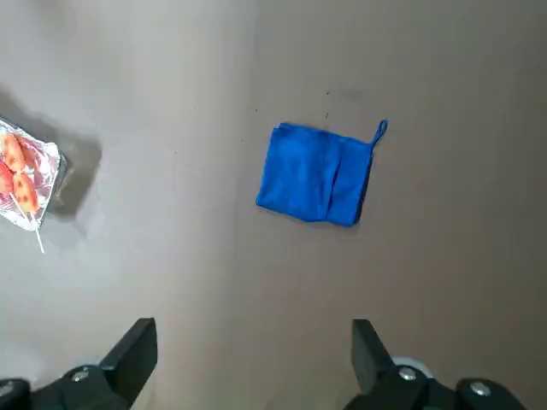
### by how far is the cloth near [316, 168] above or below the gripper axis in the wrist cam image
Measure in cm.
up by 7.1 cm

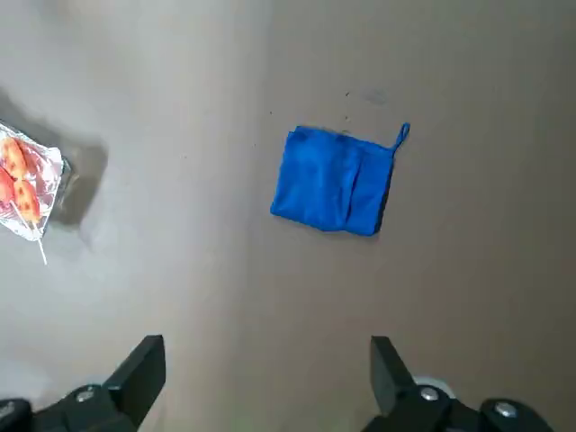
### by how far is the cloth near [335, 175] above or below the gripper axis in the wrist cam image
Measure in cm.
up by 7.5 cm

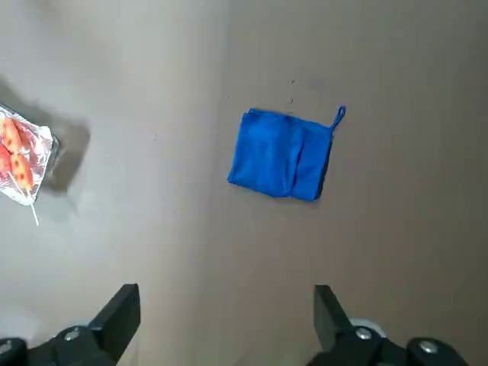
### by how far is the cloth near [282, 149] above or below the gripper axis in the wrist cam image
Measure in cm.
up by 7.4 cm

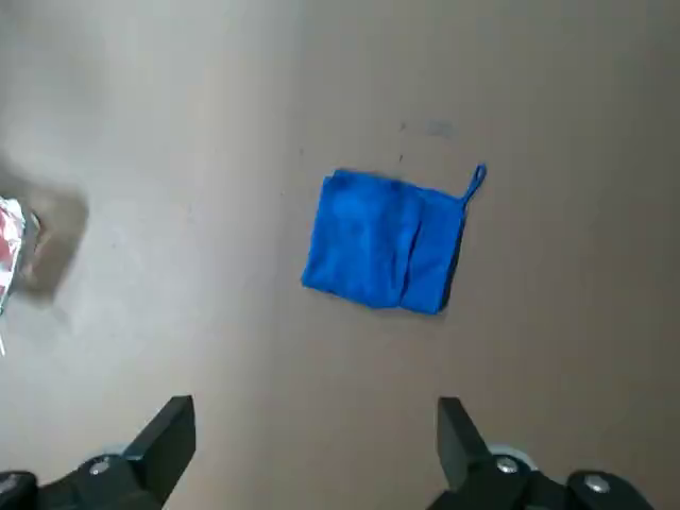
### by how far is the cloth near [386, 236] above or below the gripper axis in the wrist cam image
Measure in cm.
up by 4.0 cm

